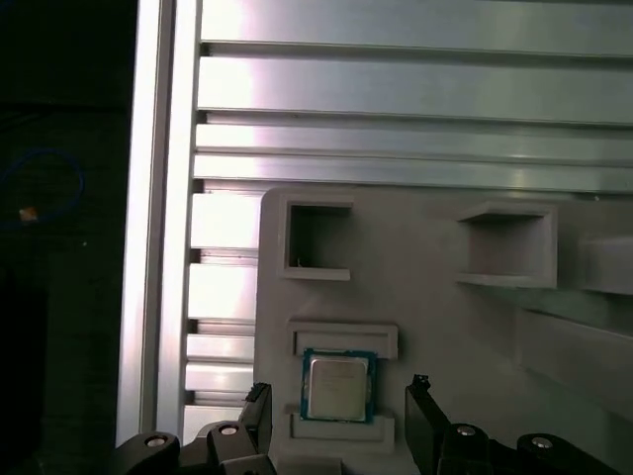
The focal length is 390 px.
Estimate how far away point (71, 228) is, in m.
1.09
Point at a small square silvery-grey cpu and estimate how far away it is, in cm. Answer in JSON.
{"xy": [337, 391], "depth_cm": 20.0}
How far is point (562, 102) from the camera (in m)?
0.23
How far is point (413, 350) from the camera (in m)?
0.21
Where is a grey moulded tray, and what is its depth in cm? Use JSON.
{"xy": [508, 237], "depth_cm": 20.7}
